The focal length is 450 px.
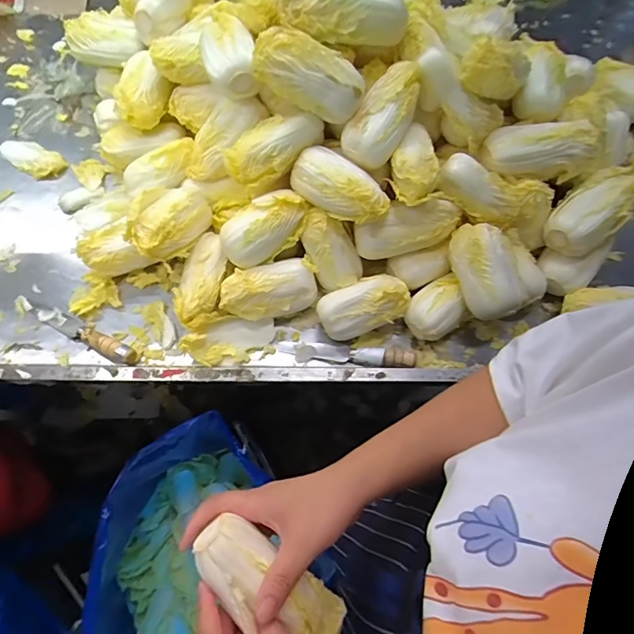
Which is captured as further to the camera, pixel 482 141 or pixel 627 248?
pixel 627 248

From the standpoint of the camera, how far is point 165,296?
0.71 metres

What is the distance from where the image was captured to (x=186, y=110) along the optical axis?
0.70m

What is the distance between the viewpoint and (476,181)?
628 mm

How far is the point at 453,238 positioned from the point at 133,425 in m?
1.08

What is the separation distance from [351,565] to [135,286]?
50.7 cm

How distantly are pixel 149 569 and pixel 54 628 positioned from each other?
16.5 centimetres

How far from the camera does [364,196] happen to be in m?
0.59

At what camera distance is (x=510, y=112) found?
2.307 ft

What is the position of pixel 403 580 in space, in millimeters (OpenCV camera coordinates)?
(72, 218, 371)

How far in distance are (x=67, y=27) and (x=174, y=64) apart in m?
0.25

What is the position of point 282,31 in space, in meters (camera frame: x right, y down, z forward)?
(-0.042, -0.353, 0.555)

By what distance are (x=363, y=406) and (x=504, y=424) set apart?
0.85 meters

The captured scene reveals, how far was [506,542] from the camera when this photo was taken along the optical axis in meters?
0.27

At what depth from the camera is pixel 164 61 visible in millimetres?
641

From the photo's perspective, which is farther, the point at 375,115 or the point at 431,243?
the point at 431,243

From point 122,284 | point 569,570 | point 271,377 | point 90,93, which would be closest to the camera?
point 569,570

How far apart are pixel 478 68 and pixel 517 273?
0.28 meters

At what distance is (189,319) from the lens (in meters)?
0.64

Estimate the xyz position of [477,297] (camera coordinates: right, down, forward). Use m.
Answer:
(0.222, -0.027, 0.623)

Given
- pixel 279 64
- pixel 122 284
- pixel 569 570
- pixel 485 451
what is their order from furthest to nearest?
1. pixel 122 284
2. pixel 279 64
3. pixel 485 451
4. pixel 569 570

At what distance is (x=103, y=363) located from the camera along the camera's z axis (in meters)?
0.67

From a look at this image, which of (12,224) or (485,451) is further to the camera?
(12,224)
